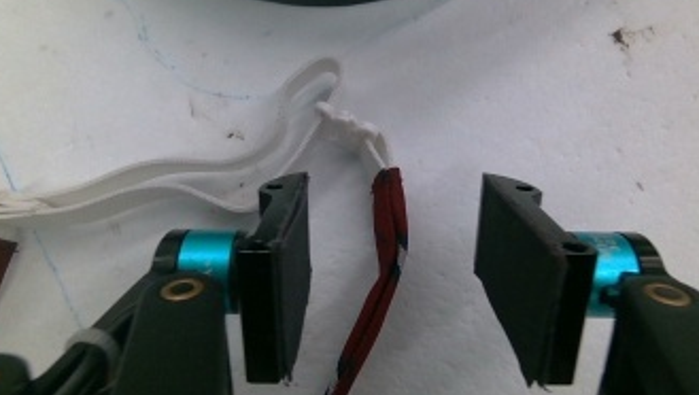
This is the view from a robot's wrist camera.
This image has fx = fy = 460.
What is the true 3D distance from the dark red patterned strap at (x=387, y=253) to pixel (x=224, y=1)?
Just about 9.1cm.
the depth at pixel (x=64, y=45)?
About 13.9cm from the camera.
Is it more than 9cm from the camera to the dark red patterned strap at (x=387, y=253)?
Yep.
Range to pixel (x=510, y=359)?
Pixel (x=510, y=359) sits about 11.8cm away.
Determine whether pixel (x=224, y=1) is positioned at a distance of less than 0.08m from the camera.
Nope.
